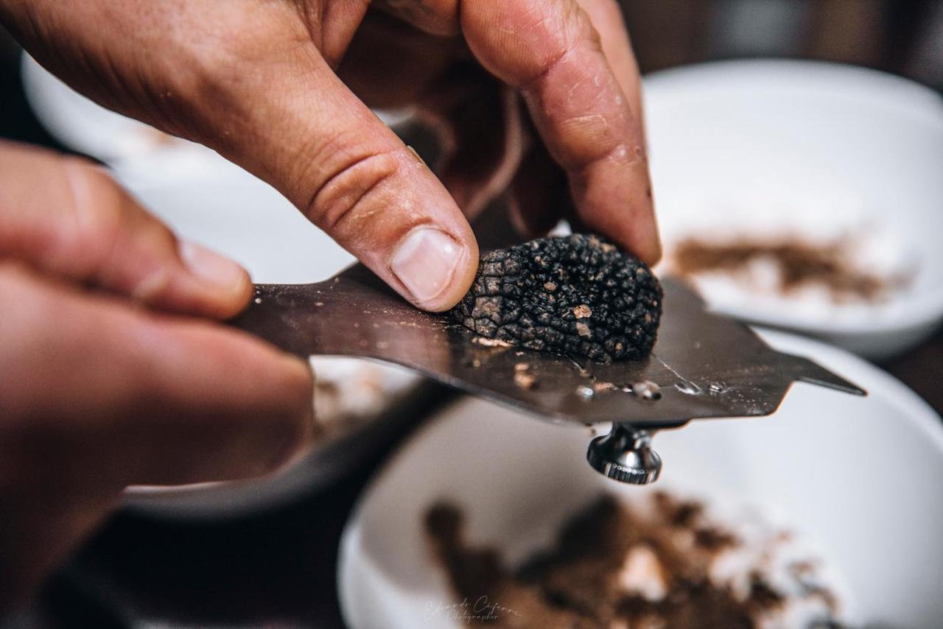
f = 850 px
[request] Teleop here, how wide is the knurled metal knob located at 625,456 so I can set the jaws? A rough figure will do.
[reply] 16 millimeters
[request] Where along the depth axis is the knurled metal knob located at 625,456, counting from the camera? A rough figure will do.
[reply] 177 millimeters
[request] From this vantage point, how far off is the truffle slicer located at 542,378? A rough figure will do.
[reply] 161 millimeters
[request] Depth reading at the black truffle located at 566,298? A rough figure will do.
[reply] 182 millimeters
